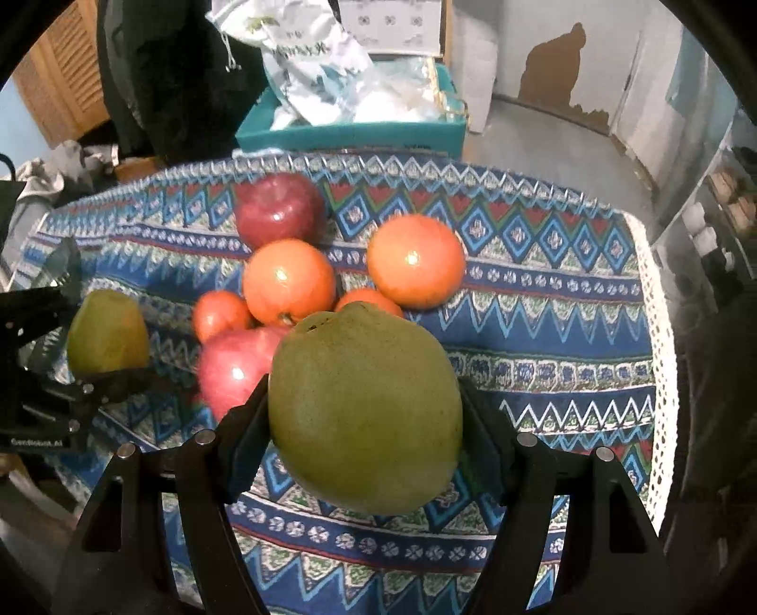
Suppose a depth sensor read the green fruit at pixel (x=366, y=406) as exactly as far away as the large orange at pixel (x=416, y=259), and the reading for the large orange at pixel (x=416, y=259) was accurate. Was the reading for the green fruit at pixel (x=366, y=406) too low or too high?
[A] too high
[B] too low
A
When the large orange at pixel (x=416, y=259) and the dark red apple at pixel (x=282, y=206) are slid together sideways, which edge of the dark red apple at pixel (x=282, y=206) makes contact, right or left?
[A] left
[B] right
B
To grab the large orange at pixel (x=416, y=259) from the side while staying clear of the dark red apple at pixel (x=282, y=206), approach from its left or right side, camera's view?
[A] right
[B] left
A
